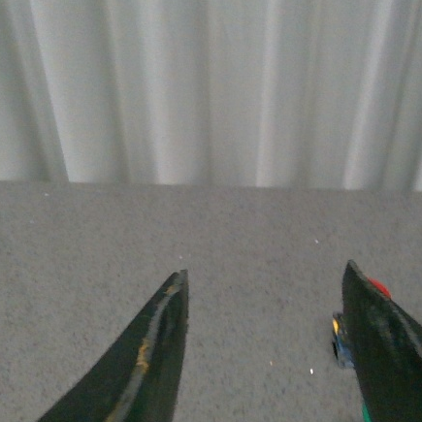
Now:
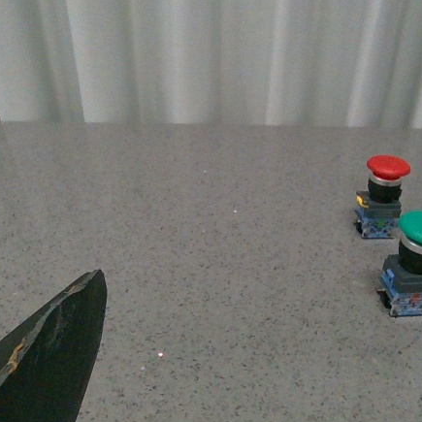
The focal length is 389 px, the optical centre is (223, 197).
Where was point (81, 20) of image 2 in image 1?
[59, 82]
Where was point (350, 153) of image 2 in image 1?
[344, 226]
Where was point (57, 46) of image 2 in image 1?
[38, 104]
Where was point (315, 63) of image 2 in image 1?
[309, 121]
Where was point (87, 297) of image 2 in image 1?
on the gripper
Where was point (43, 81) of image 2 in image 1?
[26, 139]
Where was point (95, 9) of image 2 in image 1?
[74, 69]
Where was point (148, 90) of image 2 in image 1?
[134, 148]
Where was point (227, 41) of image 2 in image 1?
[214, 99]
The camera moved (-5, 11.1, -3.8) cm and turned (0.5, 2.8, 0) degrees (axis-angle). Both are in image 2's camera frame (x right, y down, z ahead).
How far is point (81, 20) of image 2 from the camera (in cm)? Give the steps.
Match in image 1: (59, 82)
Lens distortion: small
Without the rotation = (59, 82) rotated by (-0.5, -2.8, 0) degrees = (37, 83)
Shift in y = 83 − 20 = 63 px
Pixels from centre = 83 − 197 = -114 px
Depth = (focal length × move down − pixels from centre × move ahead) ÷ shift = (389 × 11.1 − (-114) × (-3.8)) ÷ 63 = (4317.9 − 433.2) ÷ 63 = 3884.7 ÷ 63 = 61.7 cm
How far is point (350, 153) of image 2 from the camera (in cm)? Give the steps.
Match in image 1: (344, 226)
Lens distortion: small
Without the rotation = (344, 226) rotated by (-0.5, -2.8, 0) degrees = (324, 229)
Shift in y = 229 − 153 = 76 px
Pixels from centre = 229 − 197 = 32 px
Depth = (focal length × move down − pixels from centre × move ahead) ÷ shift = (389 × 11.1 − 32 × (-3.8)) ÷ 76 = (4317.9 − (-121.6)) ÷ 76 = 4439.5 ÷ 76 = 58.4 cm
